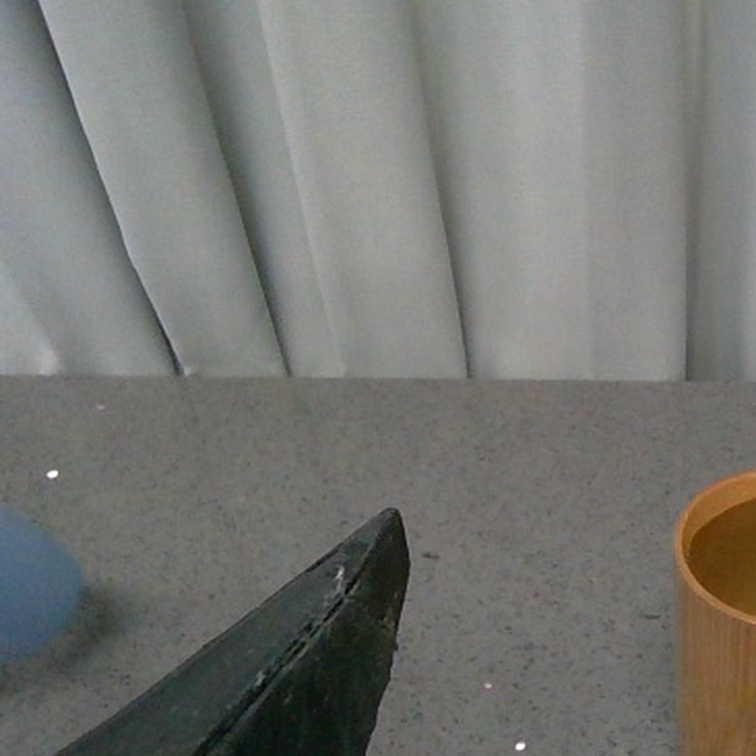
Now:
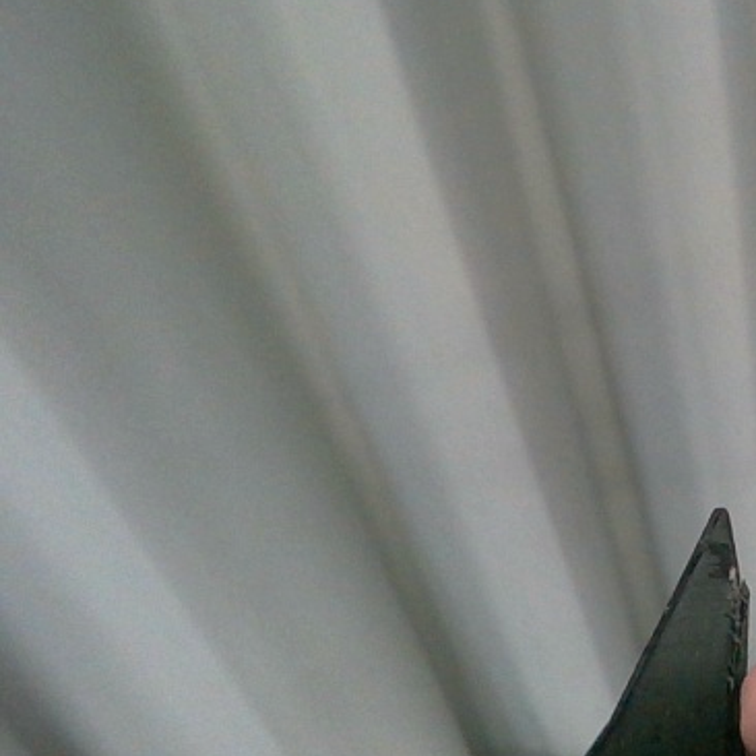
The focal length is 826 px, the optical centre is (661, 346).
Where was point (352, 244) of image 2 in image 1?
out of view
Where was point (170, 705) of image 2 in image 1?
[537, 195]
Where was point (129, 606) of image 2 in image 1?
[551, 94]
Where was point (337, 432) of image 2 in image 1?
[702, 38]
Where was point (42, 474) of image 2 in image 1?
out of view
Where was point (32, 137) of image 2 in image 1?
out of view
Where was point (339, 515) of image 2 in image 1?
[685, 96]
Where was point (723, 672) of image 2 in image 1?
on the gripper
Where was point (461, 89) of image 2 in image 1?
out of view
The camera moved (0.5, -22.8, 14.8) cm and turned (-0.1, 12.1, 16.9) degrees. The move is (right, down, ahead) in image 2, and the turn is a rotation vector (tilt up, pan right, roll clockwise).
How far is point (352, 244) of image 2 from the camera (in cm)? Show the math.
Same point in image 1: out of view, so can't triangulate
Depth by eye ≈ 32.8 cm
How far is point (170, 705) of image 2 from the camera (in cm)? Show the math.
Same point in image 1: (537, 195)
Lens distortion: small
Corrected for the turn = (537, 195) rotated by (0.1, -12.1, -16.9) degrees = (310, 256)
Disparity in y = 256 - 705 = -449 px
Pixels from centre = 256 - 346 = -90 px
Depth = (focal length × move down - pixels from centre × move ahead) / disparity = (826 × (-22.8) - (-90) × 14.8) / (-449) = (-18832.8 - (-1332)) / (-449) = -17500.8 / (-449) = 39.0 cm
